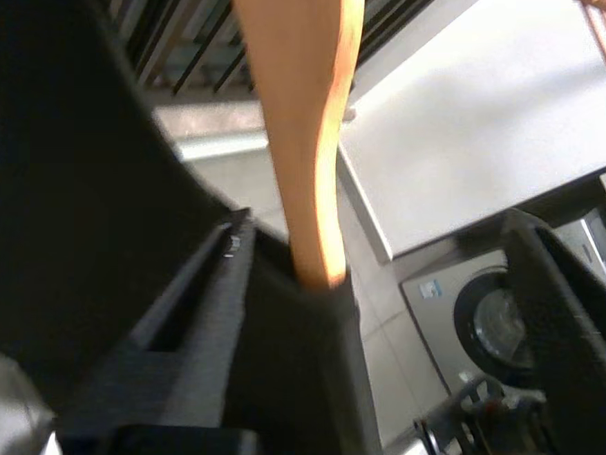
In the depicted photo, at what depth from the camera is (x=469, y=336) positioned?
1.570m

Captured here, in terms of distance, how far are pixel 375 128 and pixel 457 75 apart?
373 mm

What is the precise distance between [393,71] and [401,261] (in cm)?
81.7

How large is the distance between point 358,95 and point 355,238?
1.935 ft

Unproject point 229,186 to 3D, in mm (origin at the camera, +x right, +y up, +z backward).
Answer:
(-261, 148, -1667)

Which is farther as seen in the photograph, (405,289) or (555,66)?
(405,289)

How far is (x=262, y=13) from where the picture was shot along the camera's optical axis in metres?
0.154

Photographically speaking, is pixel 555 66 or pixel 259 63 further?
pixel 555 66

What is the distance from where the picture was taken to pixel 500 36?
1274 millimetres

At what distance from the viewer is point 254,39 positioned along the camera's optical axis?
16.0 centimetres

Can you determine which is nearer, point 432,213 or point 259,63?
point 259,63

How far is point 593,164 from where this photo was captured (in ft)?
3.922

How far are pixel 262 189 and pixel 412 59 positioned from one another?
71.8 cm

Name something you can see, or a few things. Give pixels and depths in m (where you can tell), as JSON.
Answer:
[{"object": "washing machine", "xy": [491, 319], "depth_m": 1.557}, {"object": "garment", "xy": [70, 193]}]

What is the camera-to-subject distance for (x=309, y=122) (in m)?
0.161

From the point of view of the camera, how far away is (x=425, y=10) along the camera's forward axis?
134.3 cm

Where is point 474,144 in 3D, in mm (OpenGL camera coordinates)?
(556, 267, -1428)

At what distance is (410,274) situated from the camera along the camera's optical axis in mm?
1942
